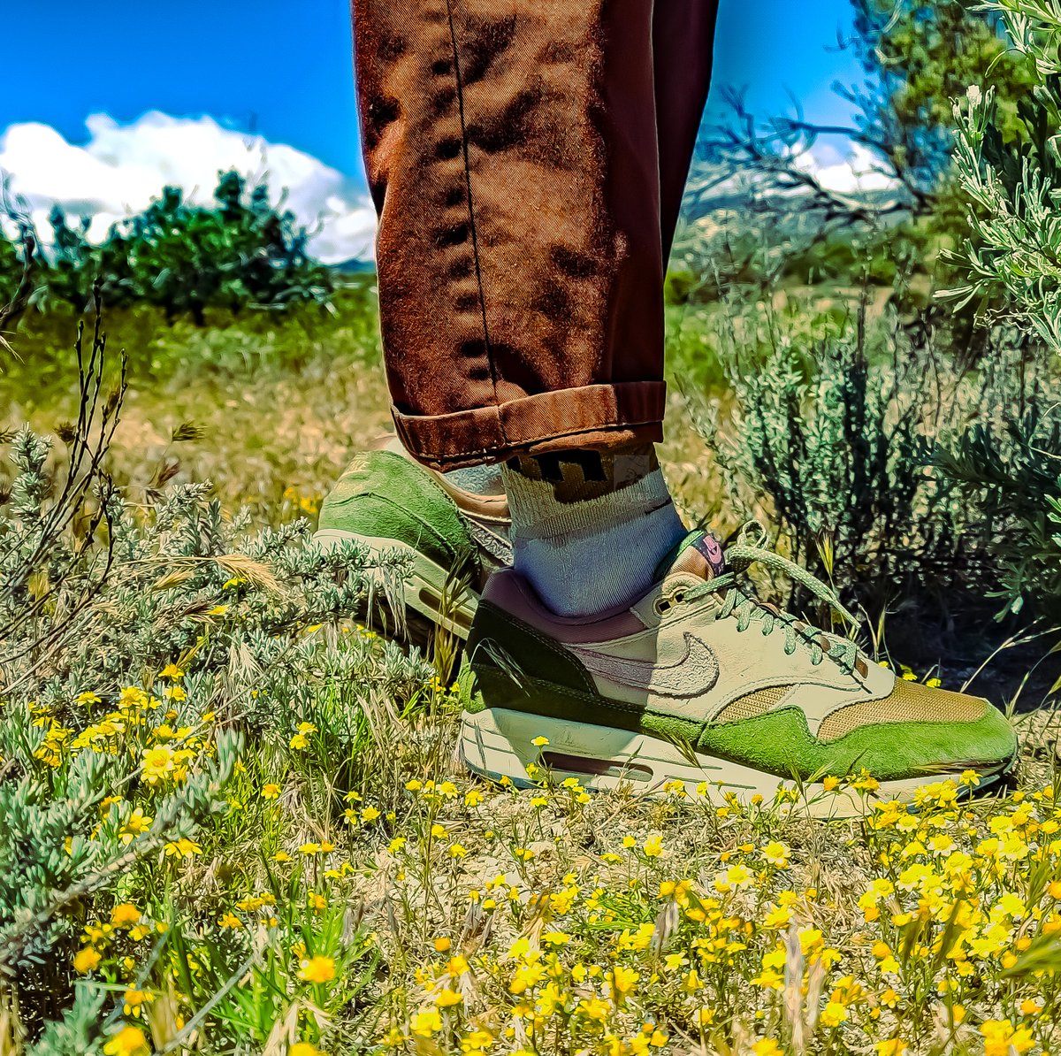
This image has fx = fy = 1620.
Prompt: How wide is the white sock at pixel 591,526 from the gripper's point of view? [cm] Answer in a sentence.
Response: In reality, the white sock at pixel 591,526 is 9 cm wide.

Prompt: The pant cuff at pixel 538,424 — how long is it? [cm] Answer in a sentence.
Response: Taking its longest dimension, the pant cuff at pixel 538,424 measures about 13 cm.

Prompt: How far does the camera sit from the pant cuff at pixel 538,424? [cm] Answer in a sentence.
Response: The image puts the pant cuff at pixel 538,424 at a depth of 81 cm.

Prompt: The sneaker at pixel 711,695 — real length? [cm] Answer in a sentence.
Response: Along its longest axis, the sneaker at pixel 711,695 measures 30 cm.

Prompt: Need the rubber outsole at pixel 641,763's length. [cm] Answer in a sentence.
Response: At its longest, the rubber outsole at pixel 641,763 measures roughly 29 cm.

